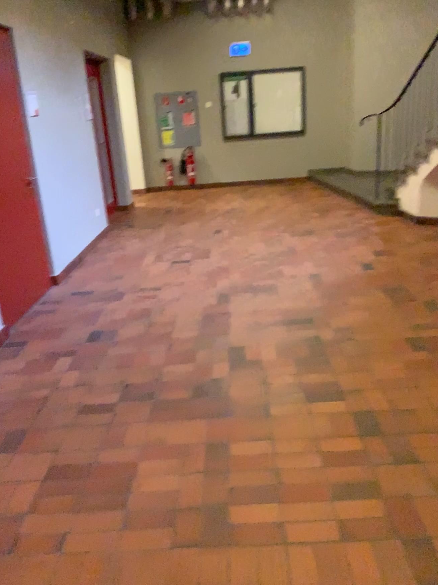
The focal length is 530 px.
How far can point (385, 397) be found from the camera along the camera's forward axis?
9.11ft

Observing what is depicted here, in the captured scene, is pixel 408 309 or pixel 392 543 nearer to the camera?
pixel 392 543

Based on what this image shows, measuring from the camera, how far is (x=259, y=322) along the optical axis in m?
3.82

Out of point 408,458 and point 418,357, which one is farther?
point 418,357

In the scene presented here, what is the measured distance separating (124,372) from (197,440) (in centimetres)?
87

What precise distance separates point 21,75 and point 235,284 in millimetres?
2643

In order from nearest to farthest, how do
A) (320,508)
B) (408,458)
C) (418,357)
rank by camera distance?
1. (320,508)
2. (408,458)
3. (418,357)

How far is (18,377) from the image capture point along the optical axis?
324 cm

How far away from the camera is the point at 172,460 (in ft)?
7.84

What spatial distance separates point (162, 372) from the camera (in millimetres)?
3206

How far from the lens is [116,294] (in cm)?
457

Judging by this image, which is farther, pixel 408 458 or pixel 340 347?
pixel 340 347

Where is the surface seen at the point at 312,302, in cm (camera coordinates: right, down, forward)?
(72, 8, 412)

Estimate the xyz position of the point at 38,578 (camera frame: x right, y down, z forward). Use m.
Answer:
(-0.61, 0.97, 1.83)

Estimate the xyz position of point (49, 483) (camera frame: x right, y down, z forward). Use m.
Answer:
(-0.73, 0.81, 2.30)

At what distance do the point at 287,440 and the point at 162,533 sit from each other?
75 cm

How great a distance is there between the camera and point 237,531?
1976 millimetres

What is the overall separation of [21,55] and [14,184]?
4.29 ft

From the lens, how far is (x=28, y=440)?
2.61 m

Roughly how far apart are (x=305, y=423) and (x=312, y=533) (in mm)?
716

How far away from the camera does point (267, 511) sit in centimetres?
206

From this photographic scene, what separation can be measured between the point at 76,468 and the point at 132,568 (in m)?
0.65

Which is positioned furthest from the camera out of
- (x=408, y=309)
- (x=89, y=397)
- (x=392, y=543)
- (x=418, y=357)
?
(x=408, y=309)
